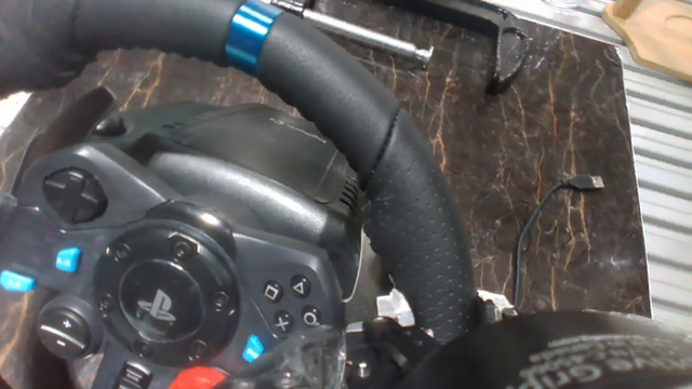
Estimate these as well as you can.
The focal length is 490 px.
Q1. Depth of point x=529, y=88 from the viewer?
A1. Roughly 57 cm from the viewpoint.

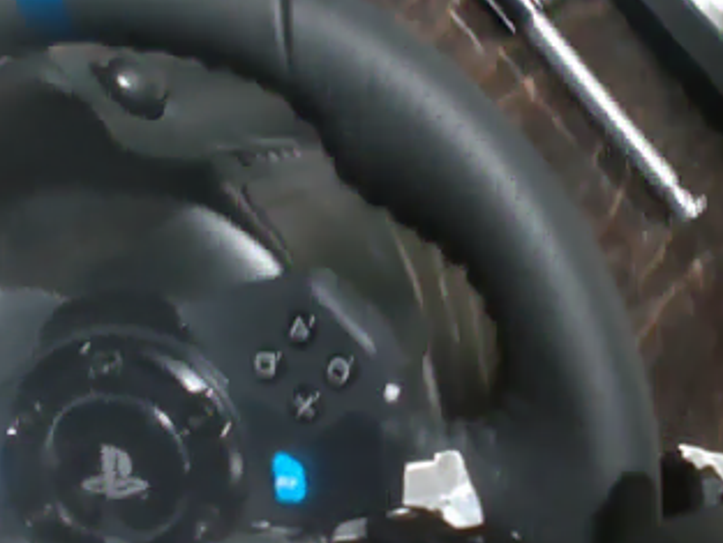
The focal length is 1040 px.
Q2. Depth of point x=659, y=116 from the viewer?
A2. Roughly 60 cm from the viewpoint.

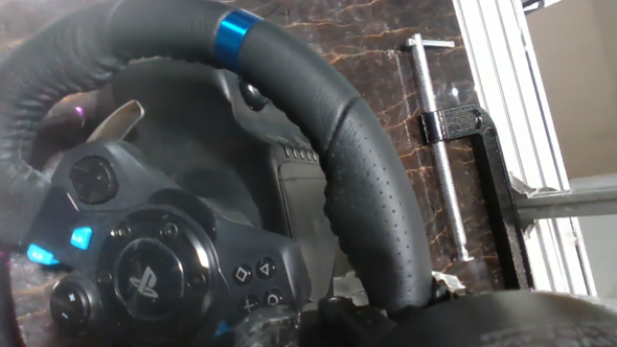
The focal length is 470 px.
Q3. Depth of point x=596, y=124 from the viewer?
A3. Roughly 166 cm from the viewpoint.

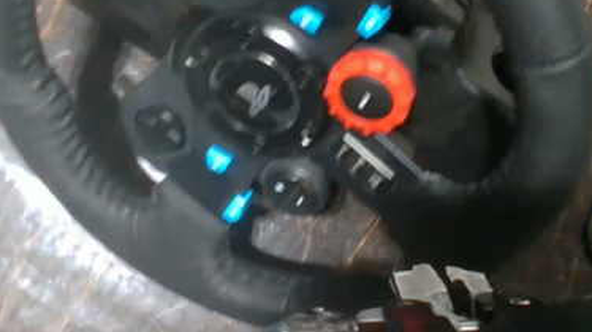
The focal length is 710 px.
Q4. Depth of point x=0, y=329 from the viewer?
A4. Roughly 45 cm from the viewpoint.

